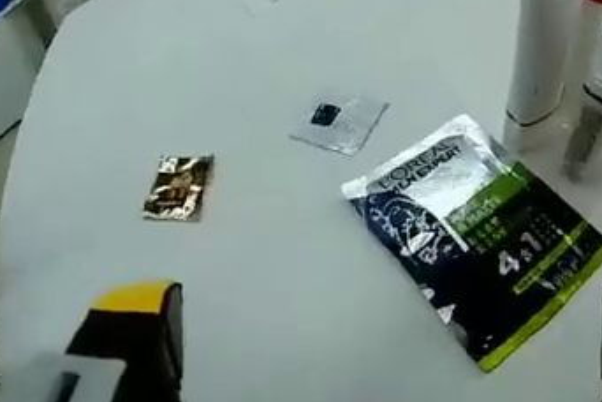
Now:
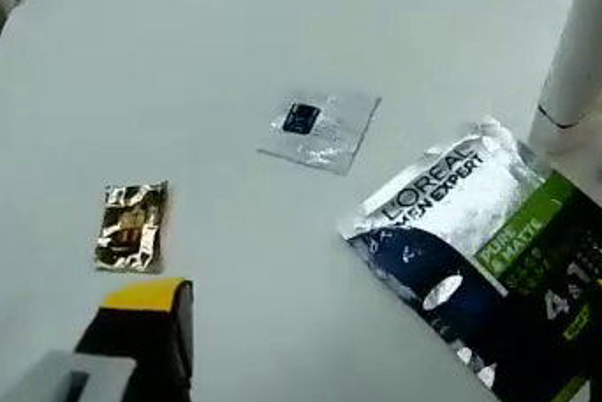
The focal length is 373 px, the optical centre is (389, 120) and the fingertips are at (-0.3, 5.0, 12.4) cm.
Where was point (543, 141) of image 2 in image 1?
[512, 141]
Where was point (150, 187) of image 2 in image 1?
[199, 159]
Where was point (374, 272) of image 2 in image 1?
[367, 225]
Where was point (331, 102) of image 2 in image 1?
[352, 104]
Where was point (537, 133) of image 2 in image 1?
[507, 133]
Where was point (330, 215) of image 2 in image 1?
[338, 185]
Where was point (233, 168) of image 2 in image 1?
[265, 148]
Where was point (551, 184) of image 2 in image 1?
[515, 172]
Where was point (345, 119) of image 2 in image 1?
[359, 116]
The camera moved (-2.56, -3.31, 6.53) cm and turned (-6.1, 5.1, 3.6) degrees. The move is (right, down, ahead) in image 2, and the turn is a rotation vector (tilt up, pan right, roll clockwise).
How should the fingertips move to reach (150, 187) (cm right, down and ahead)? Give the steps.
Match in image 1: (199, 159)
Lens distortion: too large to triangulate
Estimated depth ≈ 22.1 cm
Right of the camera ≈ -16.9 cm
Down from the camera ≈ 4.7 cm
From the fingertips = (right, down, depth) - fingertips = (-16.9, 4.7, 22.1) - (-0.3, 5.0, 12.4) = (-16.6, -0.3, 9.7) cm
Between the fingers? no
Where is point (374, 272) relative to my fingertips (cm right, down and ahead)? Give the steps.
Match in image 1: (367, 225)
Lens distortion: small
With the camera's turn undone = (367, 225) rotated by (6.1, -5.1, -3.6) degrees = (340, 186)
Shift in y = 186 - 272 = -86 px
Pixels from centre = 186 - 120 = 66 px
Depth = (focal length · move down - pixels from centre · move ahead) / shift = (373 · (-3.31) - 66 · 6.53) / (-86) = (-1234.63 - 430.98) / (-86) = -1665.61 / (-86) = 19.4 cm
Right of the camera ≈ -0.9 cm
Down from the camera ≈ 8.3 cm
From the fingertips = (right, down, depth) - fingertips = (-0.9, 8.3, 19.4) - (-0.3, 5.0, 12.4) = (-0.6, 3.3, 7.0) cm
Between the fingers? no
